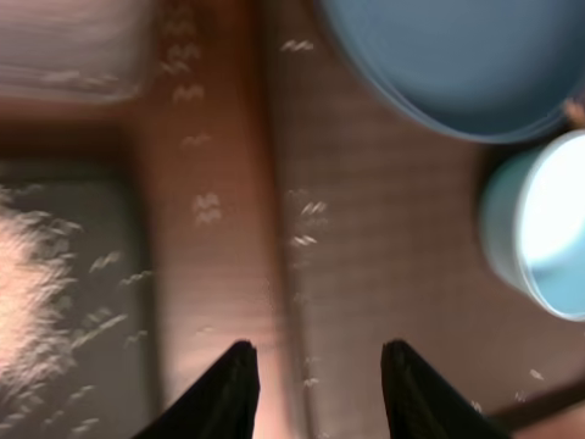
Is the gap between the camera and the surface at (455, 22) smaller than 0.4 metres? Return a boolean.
true
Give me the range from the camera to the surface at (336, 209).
Approximately 23.9 centimetres.
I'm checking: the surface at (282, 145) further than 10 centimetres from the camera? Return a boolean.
true
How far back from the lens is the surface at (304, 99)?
22.8 centimetres or so.
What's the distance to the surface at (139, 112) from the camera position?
Estimated at 20.7 centimetres.
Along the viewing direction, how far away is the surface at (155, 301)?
I'd say 21.6 centimetres.
